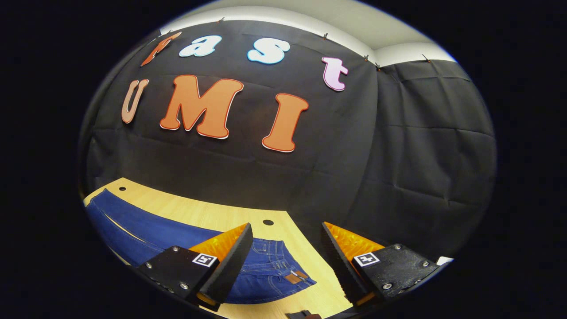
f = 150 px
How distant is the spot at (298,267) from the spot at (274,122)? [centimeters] About 63 cm.
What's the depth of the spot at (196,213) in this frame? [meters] About 0.49 m.
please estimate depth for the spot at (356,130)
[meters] About 0.68 m.
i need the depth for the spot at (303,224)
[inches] About 30 in.
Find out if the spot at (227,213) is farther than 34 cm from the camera Yes.
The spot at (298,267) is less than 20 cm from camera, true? No.
